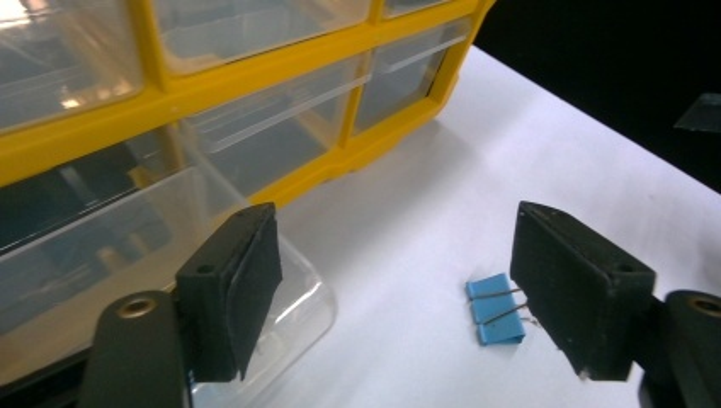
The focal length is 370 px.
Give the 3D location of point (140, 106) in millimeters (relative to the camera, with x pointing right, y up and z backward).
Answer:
(-78, 35, -130)

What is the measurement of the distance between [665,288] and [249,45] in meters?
0.35

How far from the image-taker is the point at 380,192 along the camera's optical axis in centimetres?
29.1

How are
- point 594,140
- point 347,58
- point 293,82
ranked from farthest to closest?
point 594,140 > point 347,58 > point 293,82

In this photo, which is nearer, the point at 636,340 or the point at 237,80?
the point at 636,340

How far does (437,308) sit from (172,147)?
0.18 meters

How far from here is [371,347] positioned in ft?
0.70

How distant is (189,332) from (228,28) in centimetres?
12.5

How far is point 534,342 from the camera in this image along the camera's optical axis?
9.51 inches

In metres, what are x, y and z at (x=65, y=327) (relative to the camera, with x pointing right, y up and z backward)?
(-0.124, -0.052, -0.153)

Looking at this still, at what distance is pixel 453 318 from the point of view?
23.9 centimetres

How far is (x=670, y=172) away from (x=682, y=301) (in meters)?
0.45

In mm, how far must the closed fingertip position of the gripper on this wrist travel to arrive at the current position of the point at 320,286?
32

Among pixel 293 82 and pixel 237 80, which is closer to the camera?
pixel 237 80

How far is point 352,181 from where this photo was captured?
29.2cm

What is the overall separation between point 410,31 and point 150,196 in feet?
0.58

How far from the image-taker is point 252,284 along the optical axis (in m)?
0.08

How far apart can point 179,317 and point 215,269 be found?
0.01 m

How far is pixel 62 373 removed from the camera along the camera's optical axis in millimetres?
55

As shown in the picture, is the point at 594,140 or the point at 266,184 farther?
the point at 594,140

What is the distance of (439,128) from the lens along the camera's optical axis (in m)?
0.36

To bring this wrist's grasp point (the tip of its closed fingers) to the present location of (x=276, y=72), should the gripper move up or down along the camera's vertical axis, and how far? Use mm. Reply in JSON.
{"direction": "up", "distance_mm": 68}

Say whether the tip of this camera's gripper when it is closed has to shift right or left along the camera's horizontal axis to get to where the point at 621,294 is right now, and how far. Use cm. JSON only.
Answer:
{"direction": "right", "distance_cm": 3.7}

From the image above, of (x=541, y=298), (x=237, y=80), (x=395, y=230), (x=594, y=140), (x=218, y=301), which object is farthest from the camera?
(x=594, y=140)

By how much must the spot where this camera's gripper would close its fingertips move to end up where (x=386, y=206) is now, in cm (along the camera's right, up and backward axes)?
(1.1, 0.6, -17.1)

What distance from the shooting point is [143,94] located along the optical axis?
13.2 cm

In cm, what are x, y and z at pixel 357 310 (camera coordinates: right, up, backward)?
(-0.2, -6.5, -22.7)
